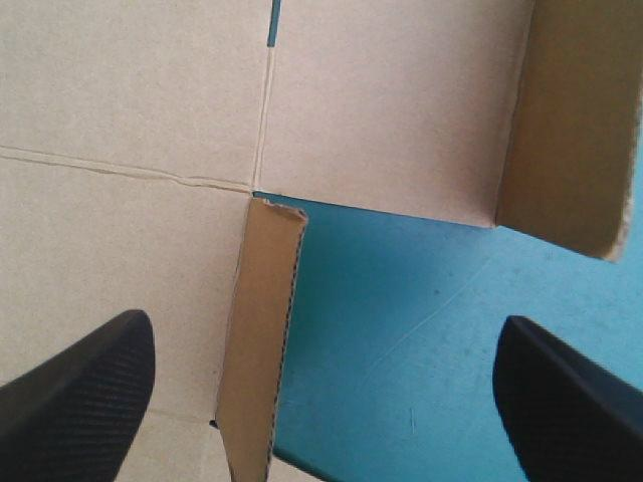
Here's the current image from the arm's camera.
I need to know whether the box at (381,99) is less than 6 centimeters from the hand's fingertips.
No
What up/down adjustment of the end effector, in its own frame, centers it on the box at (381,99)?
4.5 centimeters up
